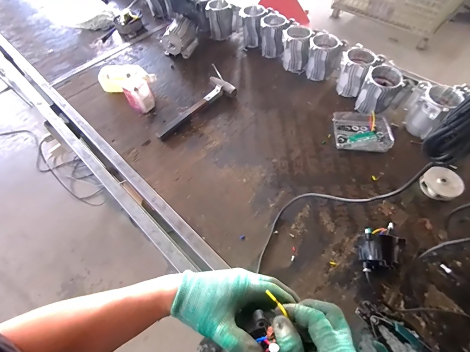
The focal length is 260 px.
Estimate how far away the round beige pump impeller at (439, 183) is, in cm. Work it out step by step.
Edge pixels: (419, 184), (464, 184)
Physical size ≈ 12.8 cm
Size in the image = 464 - 419 = 45 px
Depth = focal length * physical size / size in the image = 260 * 12.8 / 45 = 74.0 cm
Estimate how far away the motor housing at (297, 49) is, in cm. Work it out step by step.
Edge pixels: (300, 25), (289, 71)
Physical size ≈ 19.0 cm
Size in the image = sqrt((300 - 289)^2 + (71 - 25)^2) = 47 px
Depth = focal length * physical size / size in the image = 260 * 19.0 / 47 = 105.1 cm
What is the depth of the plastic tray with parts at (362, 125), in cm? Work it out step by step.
Edge pixels: (333, 131), (393, 135)
Physical size ≈ 19.8 cm
Size in the image = sqrt((393 - 333)^2 + (135 - 131)^2) = 60 px
Depth = focal length * physical size / size in the image = 260 * 19.8 / 60 = 85.8 cm
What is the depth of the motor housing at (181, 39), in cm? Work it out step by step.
Edge pixels: (182, 15), (182, 57)
Physical size ≈ 18.2 cm
Size in the image = 57 - 15 = 42 px
Depth = focal length * physical size / size in the image = 260 * 18.2 / 42 = 112.7 cm
